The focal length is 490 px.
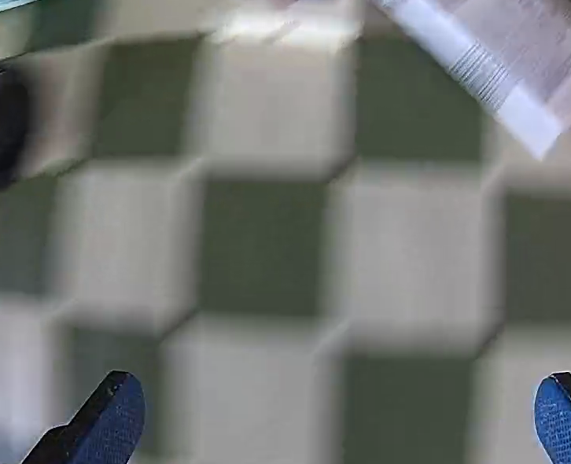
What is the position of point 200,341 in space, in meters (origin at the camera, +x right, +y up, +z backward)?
(-0.042, -0.054, -0.234)

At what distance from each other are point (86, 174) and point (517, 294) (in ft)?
0.77

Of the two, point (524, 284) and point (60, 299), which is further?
point (60, 299)

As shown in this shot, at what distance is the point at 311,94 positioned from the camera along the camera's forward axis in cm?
24.0

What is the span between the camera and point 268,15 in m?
0.25

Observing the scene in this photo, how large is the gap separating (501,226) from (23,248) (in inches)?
10.31

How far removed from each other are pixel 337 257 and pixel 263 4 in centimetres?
14.4

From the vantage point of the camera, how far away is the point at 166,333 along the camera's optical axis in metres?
0.24

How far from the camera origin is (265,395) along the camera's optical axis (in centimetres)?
22.5

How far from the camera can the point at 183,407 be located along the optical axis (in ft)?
0.76

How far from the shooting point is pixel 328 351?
22.4 cm

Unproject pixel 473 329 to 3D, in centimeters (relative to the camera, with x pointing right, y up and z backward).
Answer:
(8.8, -4.6, -21.4)

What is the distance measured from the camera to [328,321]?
0.739ft

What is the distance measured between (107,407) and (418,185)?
0.18 m

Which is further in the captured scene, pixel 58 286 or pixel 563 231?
pixel 58 286

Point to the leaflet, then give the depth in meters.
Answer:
[488, 16], 0.220 meters

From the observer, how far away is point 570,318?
207 mm
